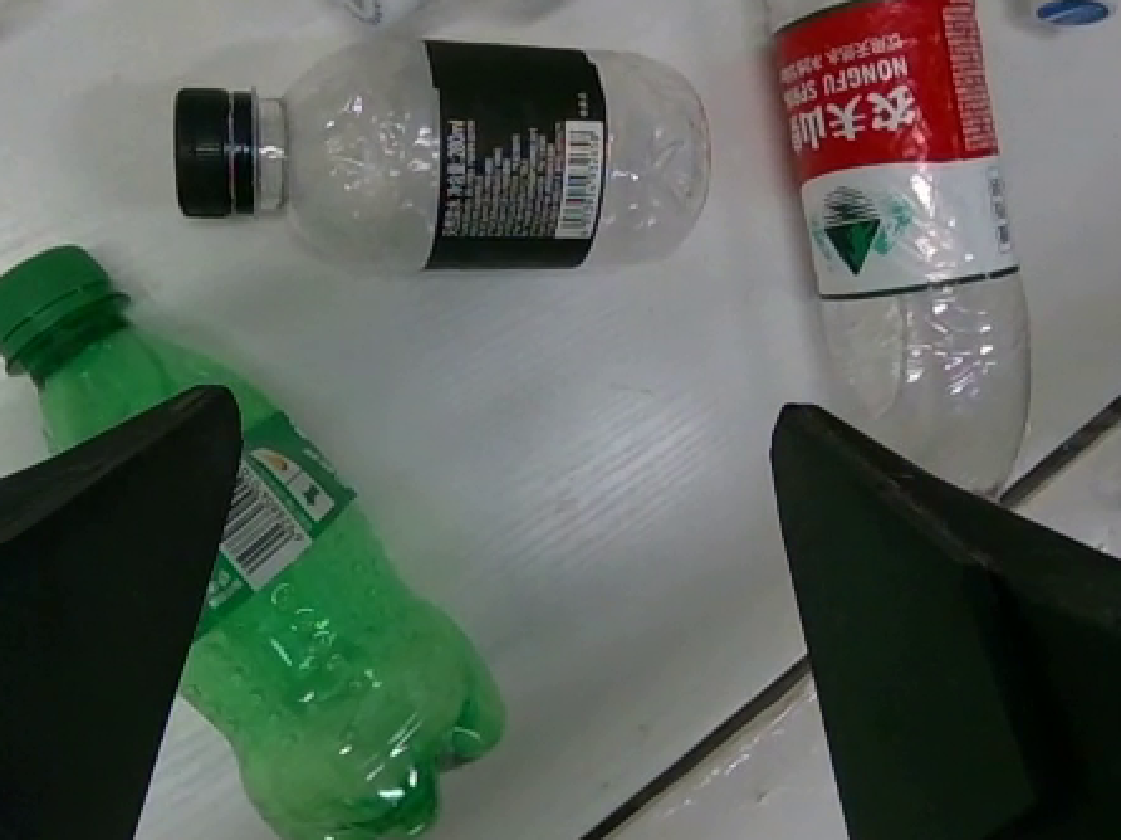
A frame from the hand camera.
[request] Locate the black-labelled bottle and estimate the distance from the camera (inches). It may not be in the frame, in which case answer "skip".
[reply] column 468, row 154, 9 inches
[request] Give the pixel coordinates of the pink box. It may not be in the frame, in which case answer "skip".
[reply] skip
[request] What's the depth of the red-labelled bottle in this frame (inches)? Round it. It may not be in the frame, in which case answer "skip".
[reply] 12 inches.
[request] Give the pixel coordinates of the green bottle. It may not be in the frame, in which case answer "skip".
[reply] column 302, row 630
